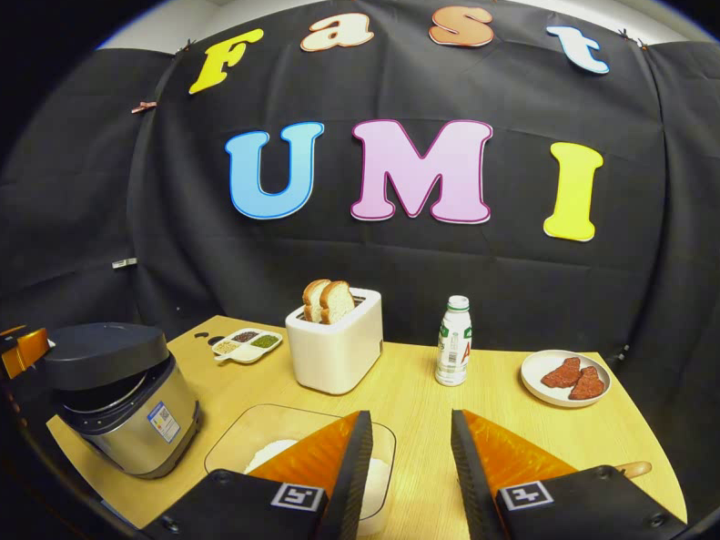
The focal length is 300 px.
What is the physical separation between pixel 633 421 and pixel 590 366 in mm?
194

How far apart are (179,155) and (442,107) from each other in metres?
0.89

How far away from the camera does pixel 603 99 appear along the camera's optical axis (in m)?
0.50

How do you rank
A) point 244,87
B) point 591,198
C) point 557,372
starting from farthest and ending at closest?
point 244,87 → point 591,198 → point 557,372

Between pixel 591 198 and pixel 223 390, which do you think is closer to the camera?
pixel 223 390

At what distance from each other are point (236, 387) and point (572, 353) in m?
0.75

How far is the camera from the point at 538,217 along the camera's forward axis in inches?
25.33

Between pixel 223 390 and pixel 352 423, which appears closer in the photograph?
pixel 352 423

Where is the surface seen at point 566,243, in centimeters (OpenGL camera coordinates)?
(54.2, 8.9, -63.5)

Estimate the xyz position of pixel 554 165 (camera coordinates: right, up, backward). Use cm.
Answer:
(49.5, 32.7, -60.1)

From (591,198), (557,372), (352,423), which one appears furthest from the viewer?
(591,198)

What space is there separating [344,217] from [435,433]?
608mm

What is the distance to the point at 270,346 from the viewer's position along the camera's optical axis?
2.195ft

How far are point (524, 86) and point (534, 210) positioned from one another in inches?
16.68

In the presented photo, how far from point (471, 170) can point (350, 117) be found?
1.195 ft

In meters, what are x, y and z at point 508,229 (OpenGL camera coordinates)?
(0.373, 0.124, -0.671)

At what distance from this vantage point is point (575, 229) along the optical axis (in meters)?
0.62

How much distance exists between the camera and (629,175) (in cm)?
53.5

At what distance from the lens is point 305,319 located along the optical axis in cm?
52.9

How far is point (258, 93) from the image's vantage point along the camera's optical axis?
74.4 centimetres

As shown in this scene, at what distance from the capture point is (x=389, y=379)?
0.56 m

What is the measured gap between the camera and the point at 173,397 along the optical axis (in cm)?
32.0

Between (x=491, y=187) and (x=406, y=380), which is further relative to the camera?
(x=491, y=187)
